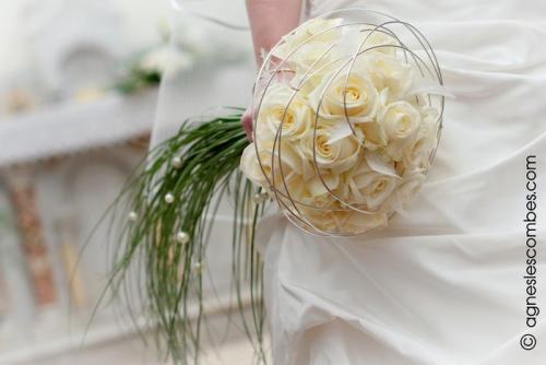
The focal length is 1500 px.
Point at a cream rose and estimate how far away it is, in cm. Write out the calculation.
Location: (346, 97)
Opposite edges: (310, 96), (379, 99)
Size in the image = √((379 − 310)² + (99 − 96)²) = 69 px
Physical size ≈ 7.1 cm
Distance from the camera = focal length × physical size ÷ size in the image = 1500 × 7.1 ÷ 69 = 154.3 cm
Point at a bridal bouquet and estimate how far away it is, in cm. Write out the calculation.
Location: (342, 126)
Opposite edges: (335, 233), (346, 23)
Size in the image = √((346 − 335)² + (233 − 23)²) = 210 px
Physical size ≈ 21.8 cm
Distance from the camera = focal length × physical size ÷ size in the image = 1500 × 21.8 ÷ 210 = 155.7 cm
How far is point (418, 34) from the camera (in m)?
1.723
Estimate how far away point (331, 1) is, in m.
1.797
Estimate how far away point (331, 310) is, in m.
1.633
